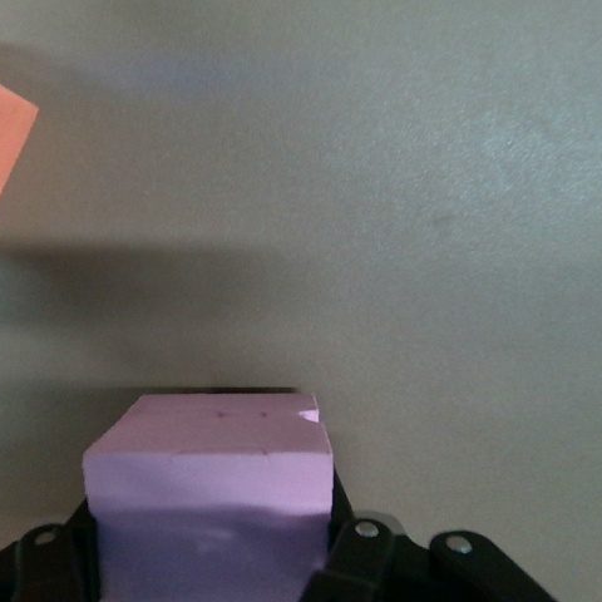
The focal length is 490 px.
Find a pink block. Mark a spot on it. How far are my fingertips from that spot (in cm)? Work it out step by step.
Where the fingertips would meet: pixel (221, 479), depth ≈ 16.4 cm
Pink block: pixel (210, 485), depth ≈ 11.3 cm
Ahead = object depth - fingertip depth = 11.3 - 16.4 = -5.1 cm
Right of the fingertips ≈ 0.1 cm
Down from the fingertips ≈ -1.7 cm
Straight-line distance = sqrt(ahead^2 + right^2 + down^2) = sqrt((-5.1)^2 + 0.1^2 + (-1.7)^2) = 5.4 cm
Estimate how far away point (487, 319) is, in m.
0.175
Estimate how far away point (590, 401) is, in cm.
17.7
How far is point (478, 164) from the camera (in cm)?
16.7
